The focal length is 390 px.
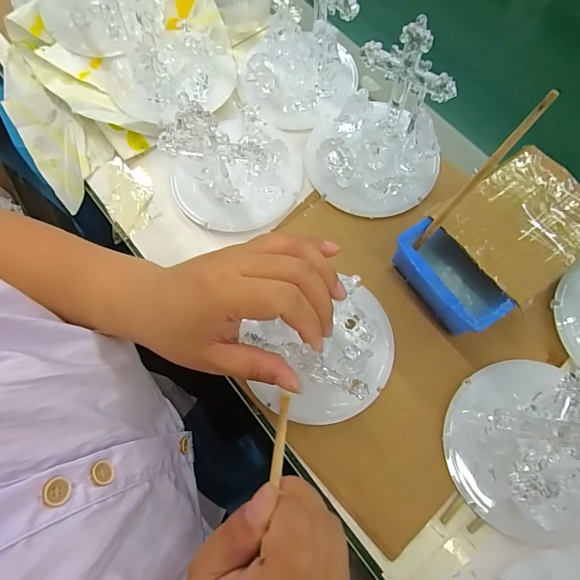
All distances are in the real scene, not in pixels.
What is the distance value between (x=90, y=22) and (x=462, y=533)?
0.590 metres

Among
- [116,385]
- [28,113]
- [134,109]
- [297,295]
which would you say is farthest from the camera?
[28,113]

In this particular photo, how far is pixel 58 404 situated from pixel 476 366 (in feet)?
1.000

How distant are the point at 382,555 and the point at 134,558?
7.27 inches

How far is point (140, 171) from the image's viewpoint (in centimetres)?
40.2

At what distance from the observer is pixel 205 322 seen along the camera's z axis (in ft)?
0.678

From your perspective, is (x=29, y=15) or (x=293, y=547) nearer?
(x=293, y=547)

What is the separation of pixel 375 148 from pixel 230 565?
0.346 meters

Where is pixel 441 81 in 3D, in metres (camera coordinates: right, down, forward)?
(0.122, -0.167, 0.311)

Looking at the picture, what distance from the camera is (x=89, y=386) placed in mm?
227

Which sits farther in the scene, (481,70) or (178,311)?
(481,70)

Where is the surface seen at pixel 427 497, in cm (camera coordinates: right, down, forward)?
(10.6, 16.1, 29.9)

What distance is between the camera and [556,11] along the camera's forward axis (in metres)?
0.558

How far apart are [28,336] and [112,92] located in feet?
0.969

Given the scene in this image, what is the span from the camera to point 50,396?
0.202m

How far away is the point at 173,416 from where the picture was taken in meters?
0.322

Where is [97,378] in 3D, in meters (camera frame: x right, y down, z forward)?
(-0.116, 0.053, 0.235)

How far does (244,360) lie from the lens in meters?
0.221

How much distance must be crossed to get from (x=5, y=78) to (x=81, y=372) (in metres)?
0.419

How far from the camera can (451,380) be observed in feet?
1.067

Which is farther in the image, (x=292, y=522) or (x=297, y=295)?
(x=297, y=295)

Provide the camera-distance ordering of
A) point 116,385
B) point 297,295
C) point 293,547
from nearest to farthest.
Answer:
point 293,547
point 297,295
point 116,385

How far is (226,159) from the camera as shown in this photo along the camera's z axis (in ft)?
1.024
